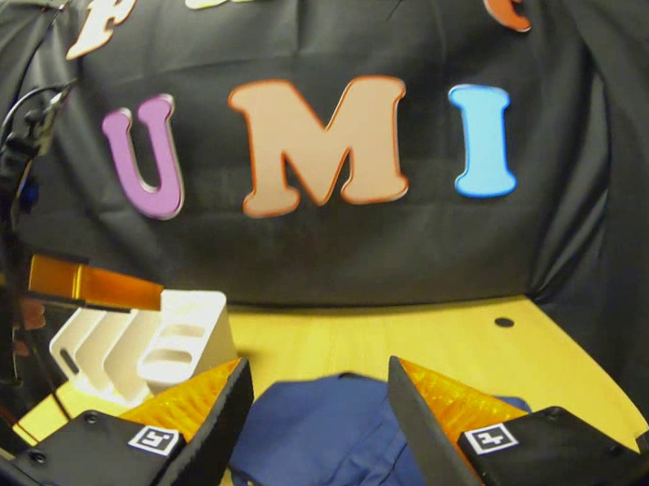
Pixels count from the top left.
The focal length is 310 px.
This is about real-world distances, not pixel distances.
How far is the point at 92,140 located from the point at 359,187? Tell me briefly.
Close to 68.5 cm.
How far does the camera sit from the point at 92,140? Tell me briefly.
55.5 cm, roughly.
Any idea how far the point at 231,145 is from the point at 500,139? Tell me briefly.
It's about 62.1 cm.
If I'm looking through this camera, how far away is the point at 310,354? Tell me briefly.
I'd estimate 59.5 cm.
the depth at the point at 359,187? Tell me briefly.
Around 63.6 cm.
